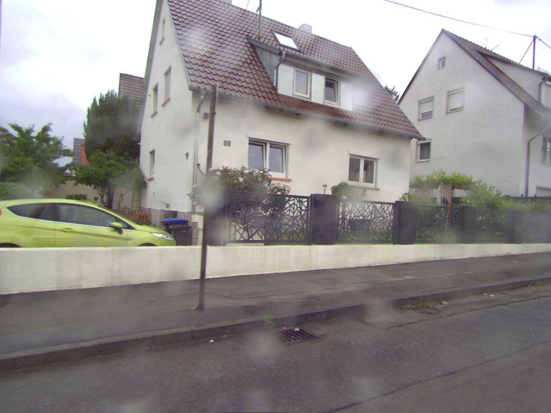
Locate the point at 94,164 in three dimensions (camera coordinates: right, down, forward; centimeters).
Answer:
(-819, -181, 1492)

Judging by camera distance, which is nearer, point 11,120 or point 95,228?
point 95,228

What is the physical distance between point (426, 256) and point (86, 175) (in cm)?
1391

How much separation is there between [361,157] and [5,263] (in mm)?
12298

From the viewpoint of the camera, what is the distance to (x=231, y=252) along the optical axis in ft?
21.5

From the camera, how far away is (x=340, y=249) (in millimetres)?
7948

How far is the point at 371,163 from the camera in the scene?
14.4 meters

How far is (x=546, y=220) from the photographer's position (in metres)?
13.3

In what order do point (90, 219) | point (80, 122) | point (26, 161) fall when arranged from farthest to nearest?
point (80, 122) → point (26, 161) → point (90, 219)

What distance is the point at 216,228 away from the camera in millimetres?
6440

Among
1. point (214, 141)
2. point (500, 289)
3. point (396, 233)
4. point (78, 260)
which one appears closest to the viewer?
point (78, 260)

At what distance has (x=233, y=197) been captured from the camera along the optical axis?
26.8 feet

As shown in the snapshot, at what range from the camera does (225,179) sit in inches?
305

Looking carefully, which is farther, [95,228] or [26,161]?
[26,161]

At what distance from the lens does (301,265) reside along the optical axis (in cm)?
738

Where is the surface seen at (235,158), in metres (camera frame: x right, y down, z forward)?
(-1.31, -1.48, 10.93)

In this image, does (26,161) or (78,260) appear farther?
(26,161)

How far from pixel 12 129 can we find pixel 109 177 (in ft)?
17.0

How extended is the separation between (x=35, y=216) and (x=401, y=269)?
7774 mm

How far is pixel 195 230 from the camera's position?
9424 millimetres

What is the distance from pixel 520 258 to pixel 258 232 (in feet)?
26.3

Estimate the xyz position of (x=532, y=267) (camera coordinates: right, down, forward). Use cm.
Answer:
(649, 148, 892)

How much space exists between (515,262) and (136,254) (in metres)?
9.92
